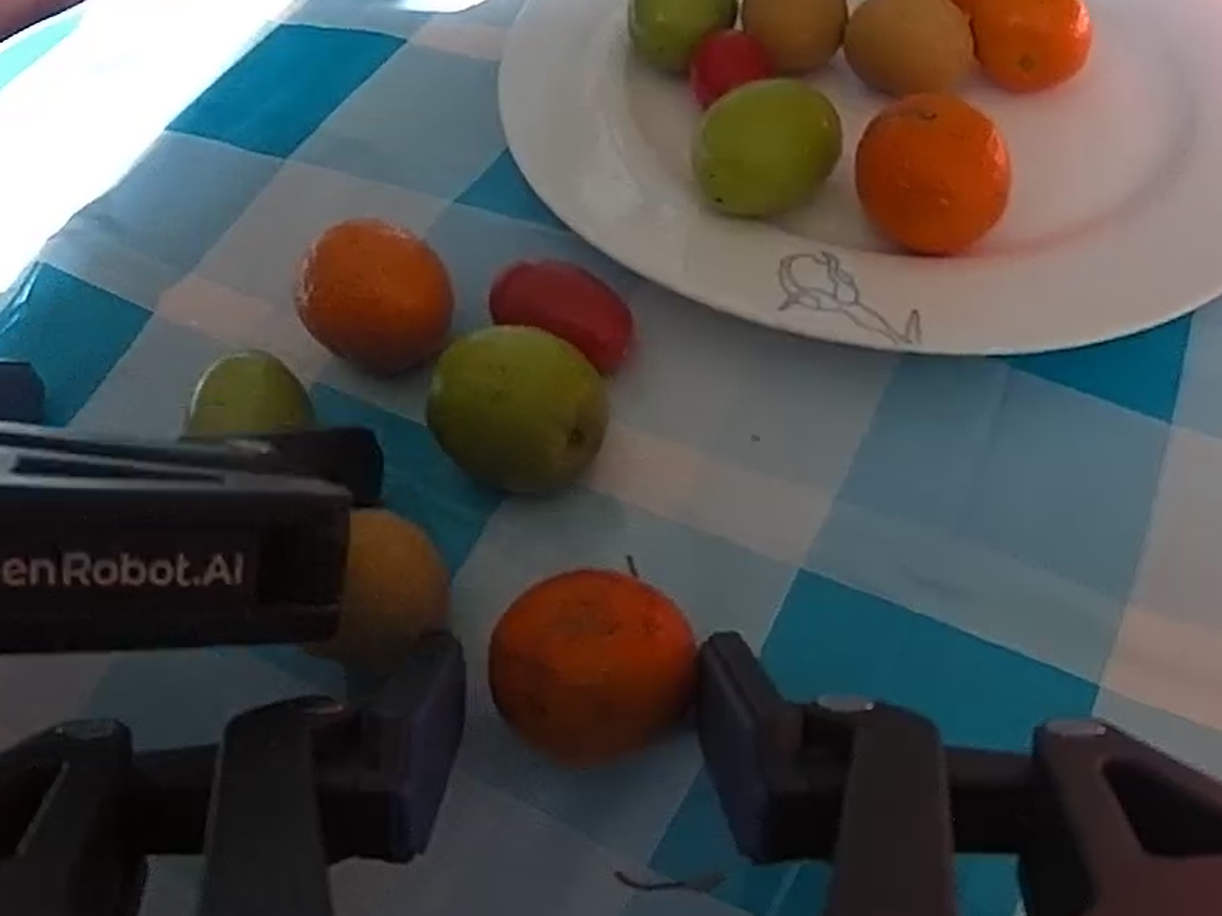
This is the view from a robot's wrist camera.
- Grasp planning: width of the greenish fruit near (767,148) in inches? Leave out the unit.
= 1.2
- Camera distance of the white plate in inches? Leave out the unit.
= 8.1
